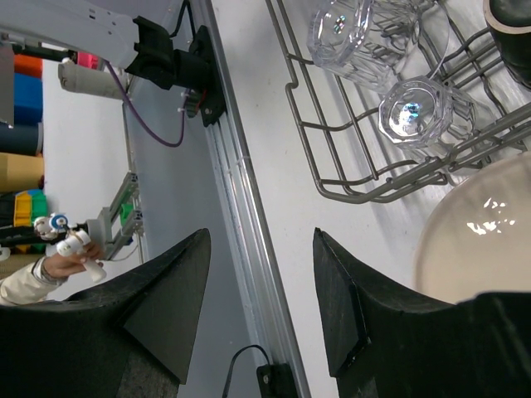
If this photo were printed as a transparency, would the white bowl @ (474,245) appear on the left or right when viewed face-down?
Left
Where would you grab the white bowl @ (474,245), its left or right side, to pull it in toward the middle of the image?
Left
